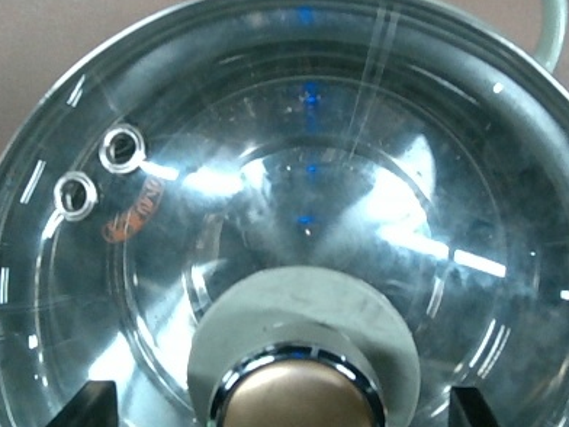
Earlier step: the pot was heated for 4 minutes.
Input: Does the lid knob seen at (298,421) fall at a range of less than 90 millimeters from the camera?
Output: No
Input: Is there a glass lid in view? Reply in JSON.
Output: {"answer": "yes"}
Input: Is pixel (167,77) nearer the camera than pixel (331,253) is?
Output: Yes
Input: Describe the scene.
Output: A clear glass lid sits on a pot, seen from above, with bright reflections across it. It has a knob with a gold-toned top on a pale round base, and two metal-rimmed vent holes. Dark gripper tips show at the bottom edge, and the surface around the pot is brownish.
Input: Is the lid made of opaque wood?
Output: No, it's clear glass.
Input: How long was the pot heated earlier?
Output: 4 minutes
Input: What's the depth to pixel (151,326)? Use a full sentence.
Output: Seen from the camera, pixel (151,326) lies at a depth of 236 millimeters.
